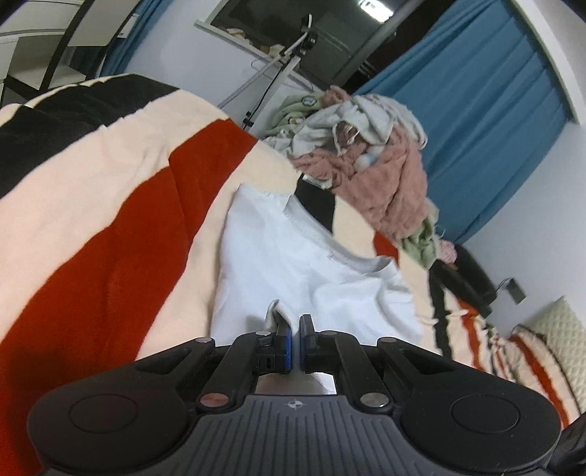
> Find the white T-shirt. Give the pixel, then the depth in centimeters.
column 293, row 263, 30 centimeters
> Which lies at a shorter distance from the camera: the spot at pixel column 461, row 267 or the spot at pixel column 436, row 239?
spot at pixel column 436, row 239
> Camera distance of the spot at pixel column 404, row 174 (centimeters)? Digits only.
105
